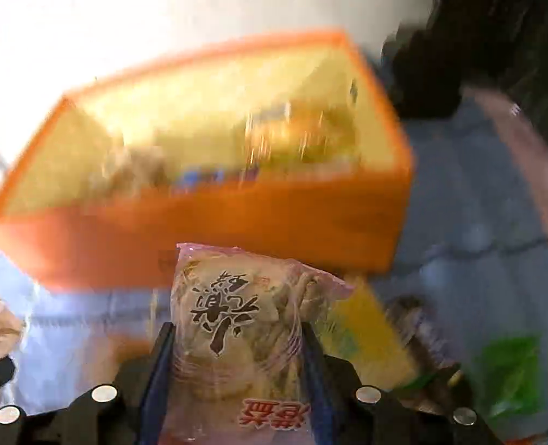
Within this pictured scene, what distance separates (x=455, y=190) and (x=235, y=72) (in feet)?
0.85

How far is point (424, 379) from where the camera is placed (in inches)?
7.25

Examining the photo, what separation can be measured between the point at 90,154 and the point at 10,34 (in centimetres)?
24.0

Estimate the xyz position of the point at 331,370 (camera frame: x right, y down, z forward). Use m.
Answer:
(0.017, 0.042, 0.089)

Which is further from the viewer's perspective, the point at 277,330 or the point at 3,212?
the point at 3,212

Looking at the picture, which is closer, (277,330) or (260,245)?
(277,330)

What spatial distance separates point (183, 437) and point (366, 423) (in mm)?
58

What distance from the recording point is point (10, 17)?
287mm

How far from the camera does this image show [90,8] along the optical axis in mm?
316

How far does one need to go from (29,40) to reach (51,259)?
34.7 cm

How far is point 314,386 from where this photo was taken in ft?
0.29

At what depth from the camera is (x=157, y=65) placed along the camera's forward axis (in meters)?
0.32

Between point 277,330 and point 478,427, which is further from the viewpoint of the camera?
point 277,330

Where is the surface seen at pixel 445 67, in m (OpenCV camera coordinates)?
(0.196, -0.174, 0.311)

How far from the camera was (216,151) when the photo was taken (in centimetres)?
38.4

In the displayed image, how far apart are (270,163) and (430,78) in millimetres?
209

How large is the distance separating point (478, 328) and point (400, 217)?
0.12 meters

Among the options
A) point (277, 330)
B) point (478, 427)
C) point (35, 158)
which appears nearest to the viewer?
point (478, 427)

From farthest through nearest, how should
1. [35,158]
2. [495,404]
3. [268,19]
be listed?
[268,19] → [35,158] → [495,404]

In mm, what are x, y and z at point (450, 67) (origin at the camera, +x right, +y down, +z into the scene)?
(202, -175, 309)

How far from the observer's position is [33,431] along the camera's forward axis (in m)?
0.05

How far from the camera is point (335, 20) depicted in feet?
1.18

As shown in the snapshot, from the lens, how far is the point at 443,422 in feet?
0.22
